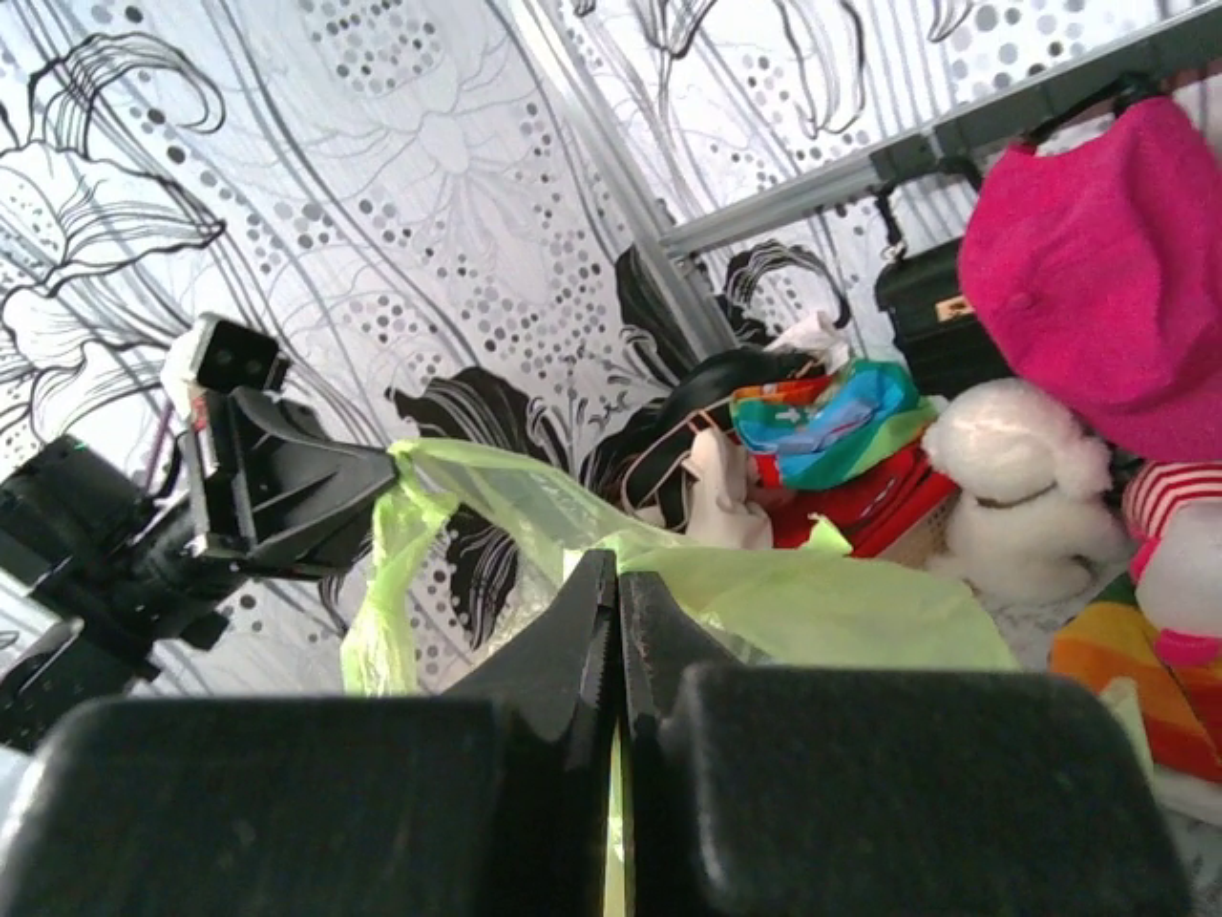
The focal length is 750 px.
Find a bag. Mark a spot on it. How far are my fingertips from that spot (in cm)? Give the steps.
Where the fingertips would meet: pixel (613, 560), depth ≈ 14.9 cm
Bag: pixel (812, 430), depth ≈ 81.0 cm
Forward = object depth − fingertip depth = 81.0 − 14.9 = 66.1 cm
Right of the fingertips ≈ 21.7 cm
Down from the fingertips ≈ -6.0 cm
Straight-line distance = √(forward² + right² + down²) = √(66.1² + 21.7² + (-6.0)²) = 69.8 cm
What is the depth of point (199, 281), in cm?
73.8
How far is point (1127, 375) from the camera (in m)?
0.48
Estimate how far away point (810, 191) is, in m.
0.76
